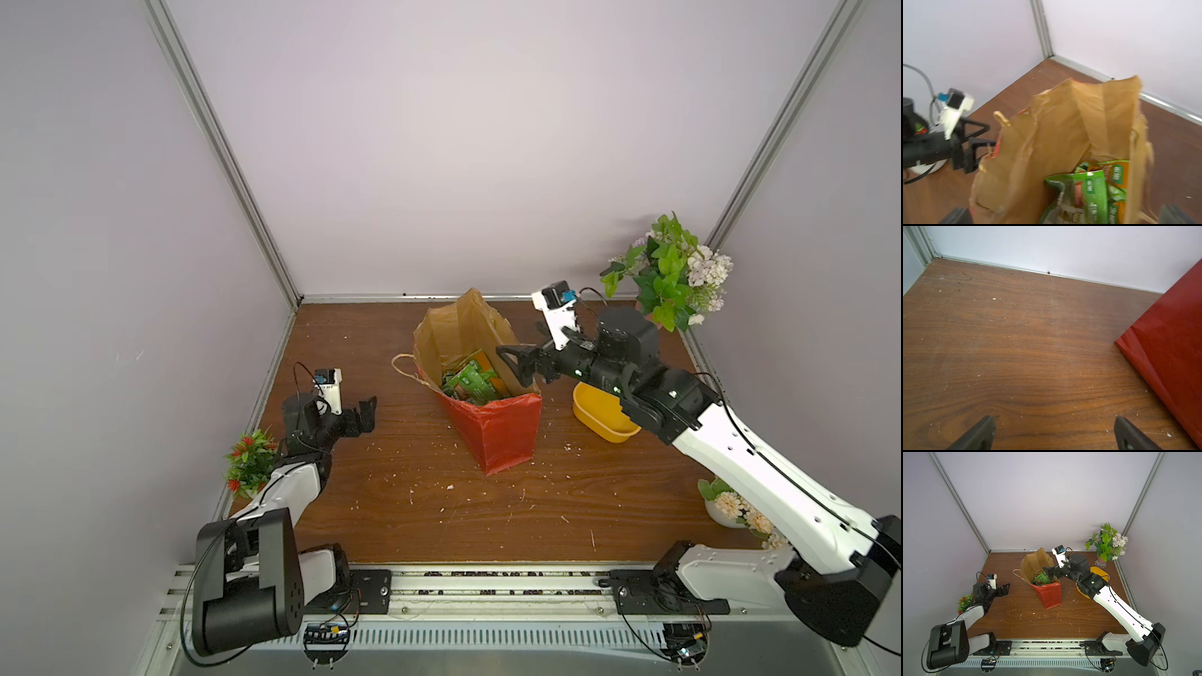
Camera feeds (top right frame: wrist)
Measured at the fingertips, my distance to the packets at (1080, 206) is 32.9 cm.
